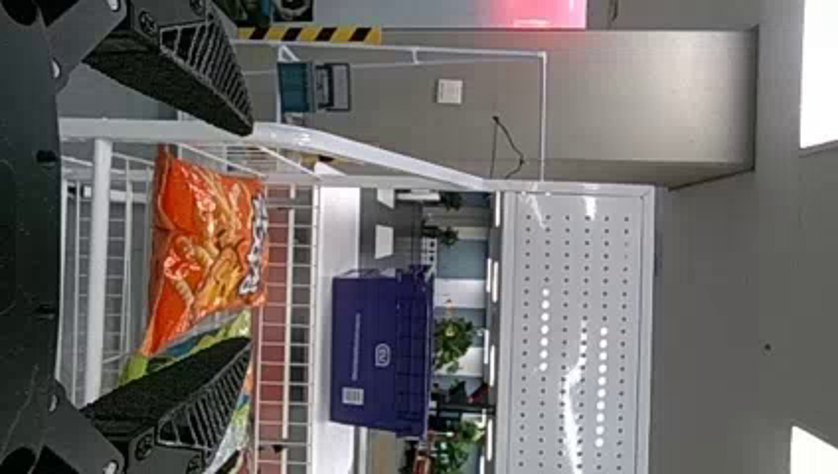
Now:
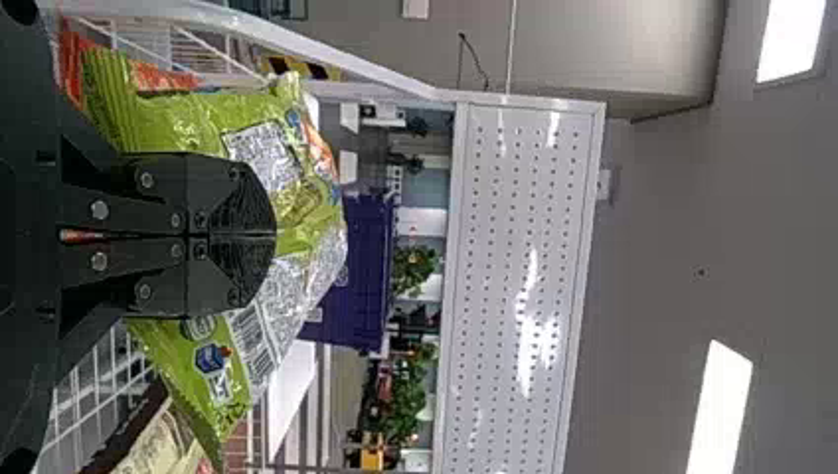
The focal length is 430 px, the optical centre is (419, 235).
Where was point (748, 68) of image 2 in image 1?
[788, 132]
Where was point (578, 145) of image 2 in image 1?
[629, 228]
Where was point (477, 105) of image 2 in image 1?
[524, 193]
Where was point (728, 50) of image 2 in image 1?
[764, 117]
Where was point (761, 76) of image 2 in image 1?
[805, 140]
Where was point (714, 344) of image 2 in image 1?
[797, 432]
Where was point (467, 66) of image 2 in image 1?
[501, 145]
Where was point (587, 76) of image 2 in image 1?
[621, 148]
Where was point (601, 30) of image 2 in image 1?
[631, 105]
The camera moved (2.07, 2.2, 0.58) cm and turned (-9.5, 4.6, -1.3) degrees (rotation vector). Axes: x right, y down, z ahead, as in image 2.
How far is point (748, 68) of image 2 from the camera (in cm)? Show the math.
Same point in image 1: (788, 132)
Lens distortion: small
Without the rotation = (788, 132) rotated by (9.5, -4.6, 1.3) degrees = (752, 70)
Shift in x = 752 - 748 = 4 px, too small to triangulate
Estimated depth ~ 193.7 cm
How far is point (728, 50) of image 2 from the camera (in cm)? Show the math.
Same point in image 1: (764, 117)
Lens distortion: small
Without the rotation = (764, 117) rotated by (9.5, -4.6, 1.3) degrees = (732, 54)
Shift in x = 732 - 728 = 4 px, too small to triangulate
Estimated depth ~ 206.5 cm
